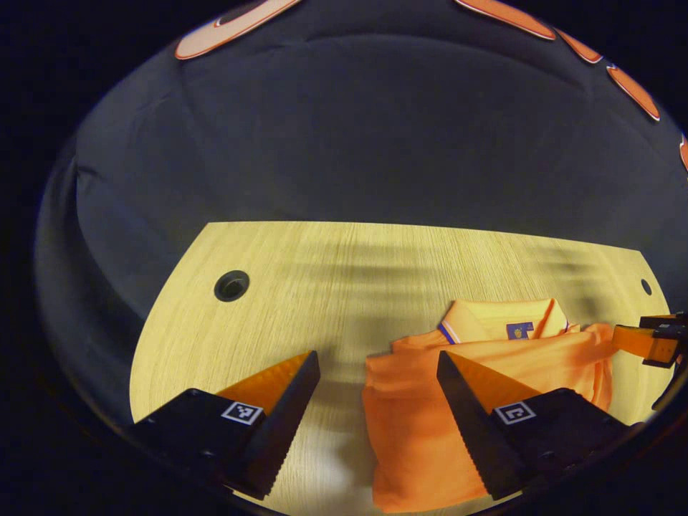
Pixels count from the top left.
**Need depth of the pale wooden table at 319,286 from the camera. In cm, please.**
The photo places the pale wooden table at 319,286 at a depth of 28.9 centimetres.

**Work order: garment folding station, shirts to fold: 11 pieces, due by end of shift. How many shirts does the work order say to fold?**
11 pieces

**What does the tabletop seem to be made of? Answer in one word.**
Wood

**30 centimetres — is the orange polo shirt at 420,415 closer than that to the camera? Yes or no?**
yes

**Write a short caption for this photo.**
Gripper over an orange collared shirt

**dist the orange polo shirt at 420,415 to the pale wooden table at 319,286, in cm?**
Between the orange polo shirt at 420,415 and the pale wooden table at 319,286, the distance is 20.6 centimetres.

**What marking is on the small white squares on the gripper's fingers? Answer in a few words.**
Black-and-white square codes

**Where along the depth axis is the spot at 251,309, counting from the camera, in cm?**
The distance from the camera to the spot at 251,309 is 26.9 centimetres.

